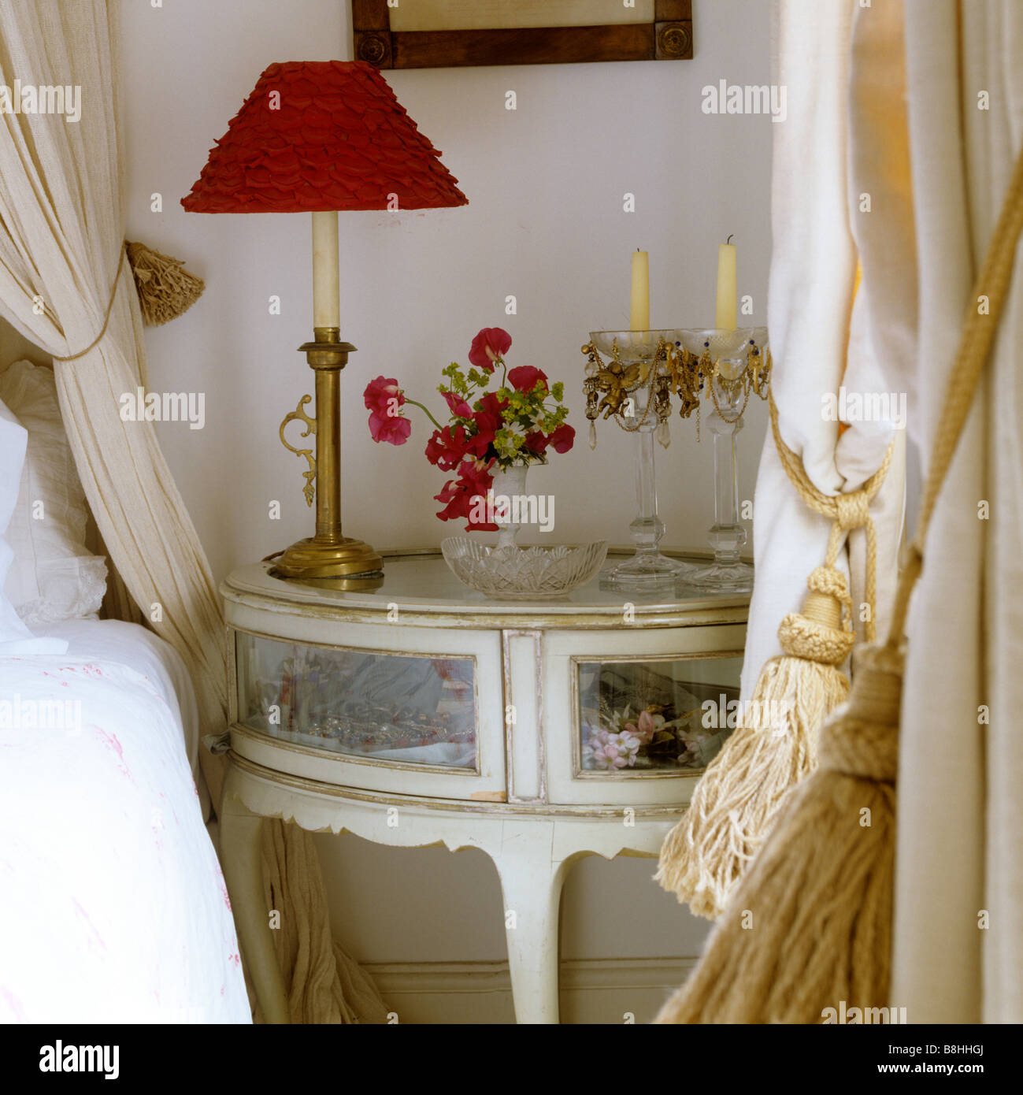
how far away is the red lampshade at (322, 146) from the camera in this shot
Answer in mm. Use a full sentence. The distance from the camera to the red lampshade at (322, 146) is 1778 millimetres.
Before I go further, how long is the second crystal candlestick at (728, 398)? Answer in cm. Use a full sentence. In the real world, the longest dimension of the second crystal candlestick at (728, 398) is about 25.0 centimetres.
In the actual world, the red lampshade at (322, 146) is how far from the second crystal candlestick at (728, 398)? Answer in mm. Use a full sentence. The red lampshade at (322, 146) and the second crystal candlestick at (728, 398) sit about 468 millimetres from each other.
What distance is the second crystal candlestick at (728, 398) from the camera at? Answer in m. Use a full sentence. The z-distance from the camera to the second crystal candlestick at (728, 398) is 1.745 metres.
